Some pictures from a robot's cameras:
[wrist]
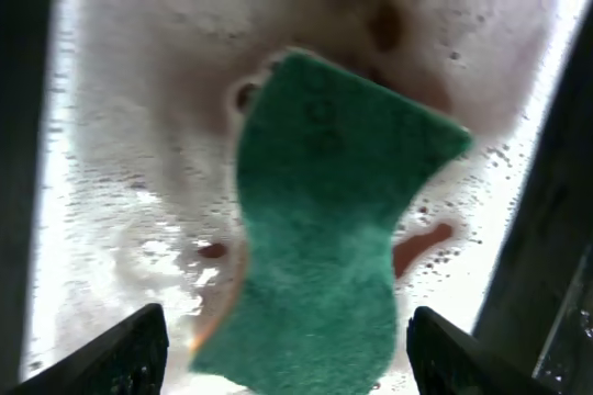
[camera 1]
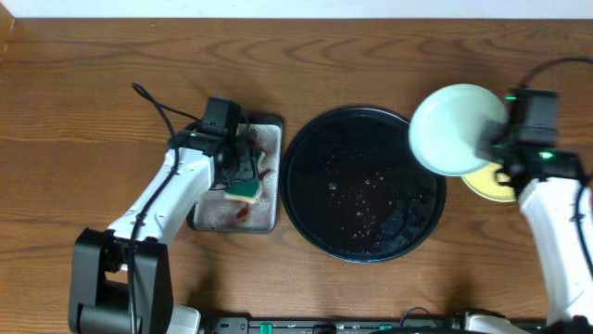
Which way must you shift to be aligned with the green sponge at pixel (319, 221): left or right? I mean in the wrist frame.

Right

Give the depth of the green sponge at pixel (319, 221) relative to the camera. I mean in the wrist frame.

4.5 inches

